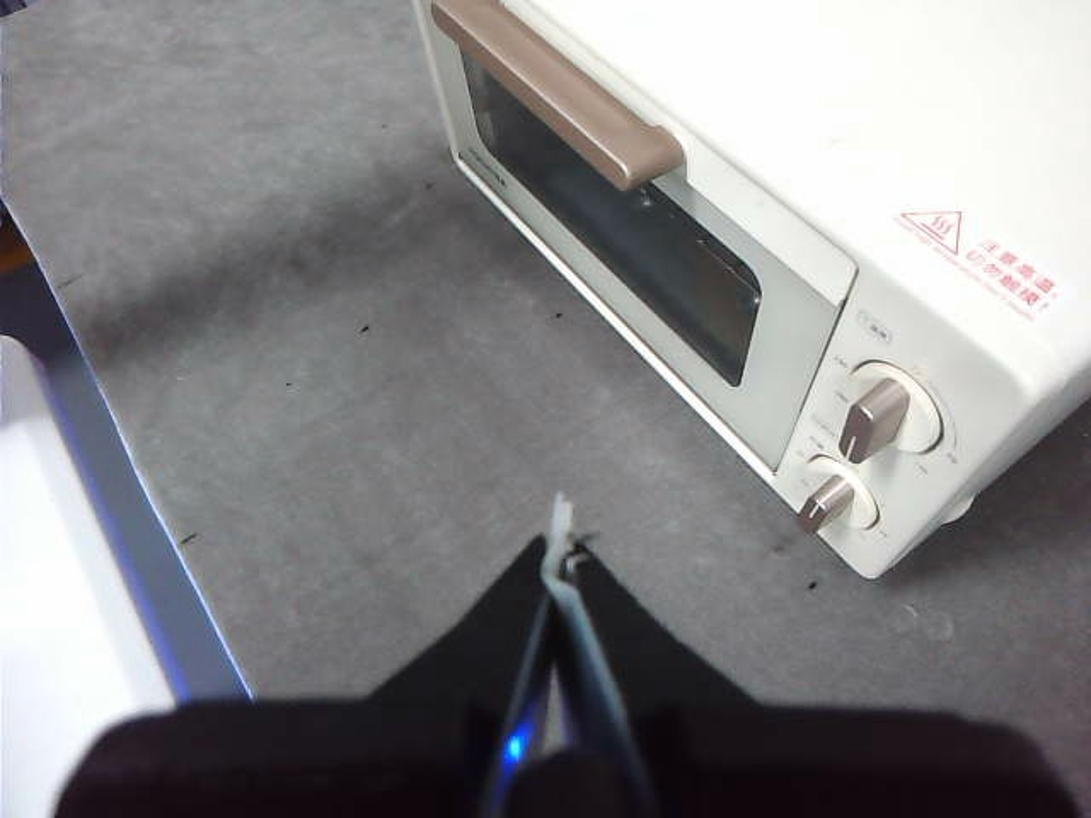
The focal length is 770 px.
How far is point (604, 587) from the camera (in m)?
0.108
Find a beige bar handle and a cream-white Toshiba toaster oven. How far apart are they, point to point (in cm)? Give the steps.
Beige bar handle: pixel (626, 149), depth ≈ 27.0 cm
Cream-white Toshiba toaster oven: pixel (820, 205), depth ≈ 24.2 cm
Difference across the image ≈ 6.4 cm
Depth difference = 27.0 - 24.2 = 2.8 cm
Total distance = √(difference across the image² + depth difference²) = √(6.4² + 2.8²) = 7.0 cm
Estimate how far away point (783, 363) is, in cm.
31.3
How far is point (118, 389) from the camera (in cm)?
47.2
